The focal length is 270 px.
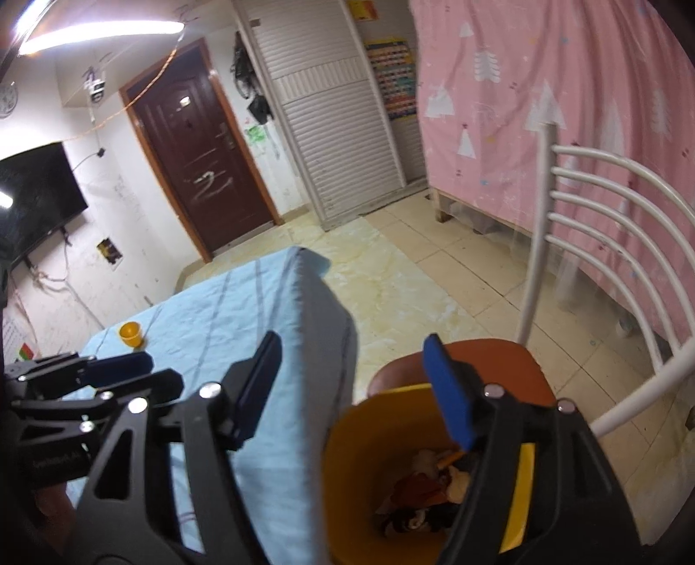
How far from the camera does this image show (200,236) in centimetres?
231.9

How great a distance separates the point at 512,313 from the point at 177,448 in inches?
47.00

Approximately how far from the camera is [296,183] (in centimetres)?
234.1

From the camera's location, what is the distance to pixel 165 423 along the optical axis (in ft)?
0.196

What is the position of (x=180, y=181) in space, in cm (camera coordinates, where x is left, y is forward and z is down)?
(159.7, 200.3, -85.5)

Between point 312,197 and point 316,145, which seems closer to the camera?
point 316,145

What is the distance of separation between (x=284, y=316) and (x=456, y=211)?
159.0cm

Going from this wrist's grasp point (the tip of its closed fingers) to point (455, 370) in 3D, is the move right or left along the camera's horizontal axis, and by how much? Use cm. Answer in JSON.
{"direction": "right", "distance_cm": 3.6}

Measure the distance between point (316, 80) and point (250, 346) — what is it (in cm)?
186.5

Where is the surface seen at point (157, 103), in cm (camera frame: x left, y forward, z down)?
(175.6, 154.2, -153.7)

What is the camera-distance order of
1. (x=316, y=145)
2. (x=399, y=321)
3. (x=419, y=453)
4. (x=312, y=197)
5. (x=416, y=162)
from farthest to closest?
(x=416, y=162), (x=312, y=197), (x=316, y=145), (x=399, y=321), (x=419, y=453)

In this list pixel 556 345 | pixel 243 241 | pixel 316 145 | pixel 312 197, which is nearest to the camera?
pixel 556 345

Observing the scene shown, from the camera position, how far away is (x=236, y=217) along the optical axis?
2380 mm

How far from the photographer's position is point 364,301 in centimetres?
135.6

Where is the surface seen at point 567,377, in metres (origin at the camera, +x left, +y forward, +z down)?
(-0.784, 0.680, 0.375)

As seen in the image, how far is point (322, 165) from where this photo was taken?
5.917 feet

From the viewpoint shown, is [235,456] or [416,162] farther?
[416,162]

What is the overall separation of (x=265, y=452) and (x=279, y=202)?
251.9cm

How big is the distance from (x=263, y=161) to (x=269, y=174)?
13.2 cm

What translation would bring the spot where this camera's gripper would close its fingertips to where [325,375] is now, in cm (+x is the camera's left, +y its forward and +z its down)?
(2.8, 12.5, 6.5)

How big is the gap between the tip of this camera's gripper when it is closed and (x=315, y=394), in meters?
0.107

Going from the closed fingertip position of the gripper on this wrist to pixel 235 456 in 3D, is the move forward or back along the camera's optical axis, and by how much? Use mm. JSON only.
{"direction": "forward", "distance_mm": 20}

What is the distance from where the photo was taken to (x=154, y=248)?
1.968m

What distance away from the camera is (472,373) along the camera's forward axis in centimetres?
8.5

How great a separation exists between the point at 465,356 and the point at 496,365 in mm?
72

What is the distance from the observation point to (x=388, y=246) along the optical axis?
166.3 centimetres
